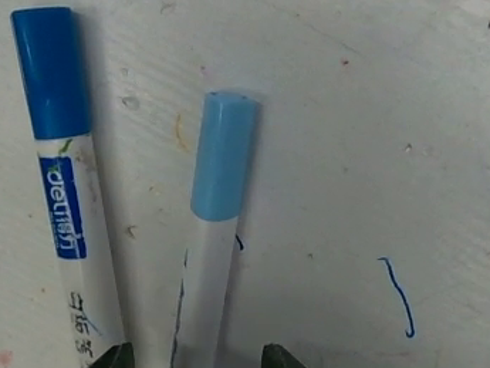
the dark blue cap at 46,33 width: 15 mm.
length of the dark blue cap at 46,33: 30 mm.
dist the slim white pen at 229,114 to the dark blue cap at 46,33: 48 mm.
estimated depth of the slim white pen at 229,114: 133 mm.
